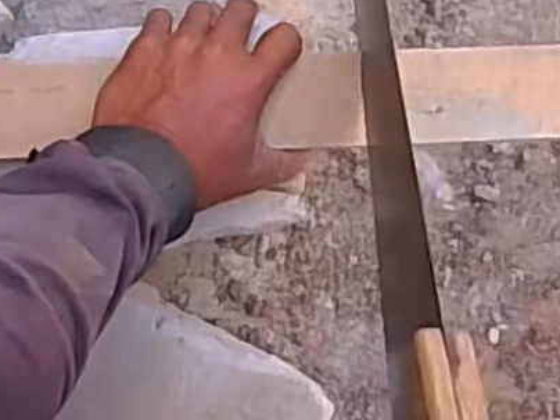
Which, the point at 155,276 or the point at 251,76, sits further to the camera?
the point at 155,276

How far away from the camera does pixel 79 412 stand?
55.6 centimetres

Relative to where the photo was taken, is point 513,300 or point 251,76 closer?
point 251,76

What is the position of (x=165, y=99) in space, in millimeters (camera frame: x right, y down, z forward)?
(-61, -59, 489)

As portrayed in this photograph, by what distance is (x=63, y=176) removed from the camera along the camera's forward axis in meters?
0.41

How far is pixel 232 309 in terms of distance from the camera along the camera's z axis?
0.66 meters

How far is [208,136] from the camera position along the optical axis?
484 mm

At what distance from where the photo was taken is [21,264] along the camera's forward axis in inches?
13.61

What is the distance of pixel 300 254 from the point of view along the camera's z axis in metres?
0.67

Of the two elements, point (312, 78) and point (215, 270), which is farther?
point (215, 270)

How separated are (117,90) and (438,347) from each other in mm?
225

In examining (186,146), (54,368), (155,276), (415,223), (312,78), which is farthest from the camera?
(155,276)

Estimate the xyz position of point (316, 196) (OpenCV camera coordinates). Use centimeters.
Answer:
(2.6, -1.0, 66.8)

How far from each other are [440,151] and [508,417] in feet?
0.66

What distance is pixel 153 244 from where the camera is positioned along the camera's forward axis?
1.458 ft

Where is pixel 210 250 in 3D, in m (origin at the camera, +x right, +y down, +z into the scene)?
(-0.050, 0.029, 0.653)

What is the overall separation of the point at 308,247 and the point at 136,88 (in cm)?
22.2

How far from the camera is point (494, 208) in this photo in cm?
67.4

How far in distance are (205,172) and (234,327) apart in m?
0.20

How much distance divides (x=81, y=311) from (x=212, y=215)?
199mm

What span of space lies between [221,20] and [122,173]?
0.15m

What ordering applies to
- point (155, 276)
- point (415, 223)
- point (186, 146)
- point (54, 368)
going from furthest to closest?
1. point (155, 276)
2. point (186, 146)
3. point (415, 223)
4. point (54, 368)

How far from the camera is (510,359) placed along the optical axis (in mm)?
688
